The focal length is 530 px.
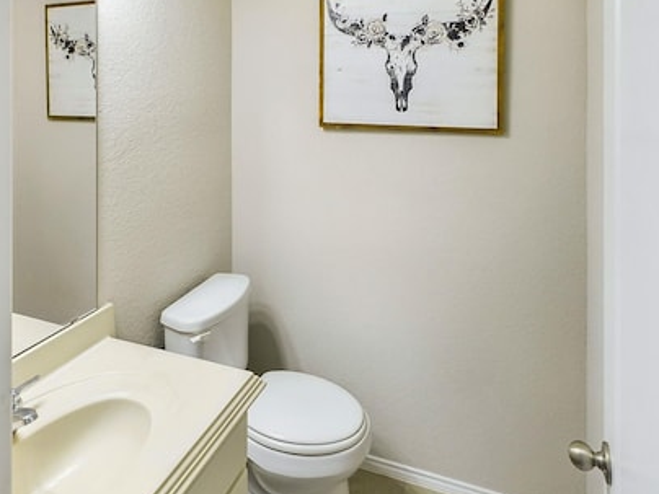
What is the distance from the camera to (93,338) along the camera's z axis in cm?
145

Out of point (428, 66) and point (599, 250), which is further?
point (428, 66)

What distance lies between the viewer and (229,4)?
2.08 m

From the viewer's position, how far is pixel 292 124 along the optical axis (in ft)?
6.78

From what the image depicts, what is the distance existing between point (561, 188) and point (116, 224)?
1.39m

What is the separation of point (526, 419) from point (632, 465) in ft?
3.98

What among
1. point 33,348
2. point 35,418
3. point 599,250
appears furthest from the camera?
point 599,250

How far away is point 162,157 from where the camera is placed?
68.3 inches

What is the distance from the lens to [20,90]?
3.88ft

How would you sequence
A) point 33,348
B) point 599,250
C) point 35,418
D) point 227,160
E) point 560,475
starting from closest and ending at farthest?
point 35,418
point 33,348
point 599,250
point 560,475
point 227,160

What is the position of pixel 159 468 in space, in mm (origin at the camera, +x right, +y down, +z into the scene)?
(-288, 375, 878)

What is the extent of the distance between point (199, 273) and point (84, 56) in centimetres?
86

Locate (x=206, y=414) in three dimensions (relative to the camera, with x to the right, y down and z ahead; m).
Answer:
(-0.25, 0.34, 1.05)

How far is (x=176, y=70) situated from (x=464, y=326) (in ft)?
4.35

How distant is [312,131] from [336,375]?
969mm

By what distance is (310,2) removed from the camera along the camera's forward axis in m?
1.99

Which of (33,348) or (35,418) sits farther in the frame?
(33,348)

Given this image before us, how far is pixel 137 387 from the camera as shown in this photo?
1174 millimetres

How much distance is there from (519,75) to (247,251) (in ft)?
3.95

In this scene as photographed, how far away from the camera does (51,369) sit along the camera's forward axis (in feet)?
4.19

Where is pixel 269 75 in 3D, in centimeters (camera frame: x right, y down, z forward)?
(-23, -66, 208)

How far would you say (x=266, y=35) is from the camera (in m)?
2.07

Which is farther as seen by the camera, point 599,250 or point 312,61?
point 312,61
